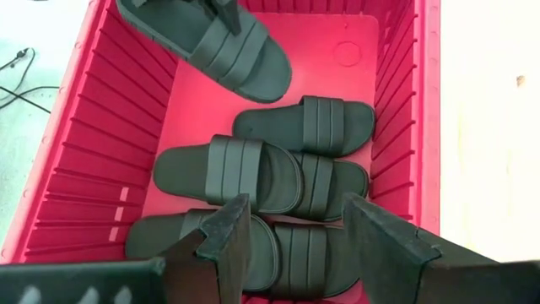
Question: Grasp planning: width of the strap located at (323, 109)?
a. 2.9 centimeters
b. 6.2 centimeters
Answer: b. 6.2 centimeters

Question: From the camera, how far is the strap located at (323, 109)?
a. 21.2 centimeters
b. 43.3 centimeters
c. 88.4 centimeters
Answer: b. 43.3 centimeters

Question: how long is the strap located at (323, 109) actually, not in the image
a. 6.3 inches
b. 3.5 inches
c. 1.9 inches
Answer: b. 3.5 inches

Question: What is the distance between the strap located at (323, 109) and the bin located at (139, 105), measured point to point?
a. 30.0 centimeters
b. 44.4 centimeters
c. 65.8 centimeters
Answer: a. 30.0 centimeters

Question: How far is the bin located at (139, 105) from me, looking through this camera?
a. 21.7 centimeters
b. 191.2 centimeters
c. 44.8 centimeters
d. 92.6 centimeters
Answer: c. 44.8 centimeters

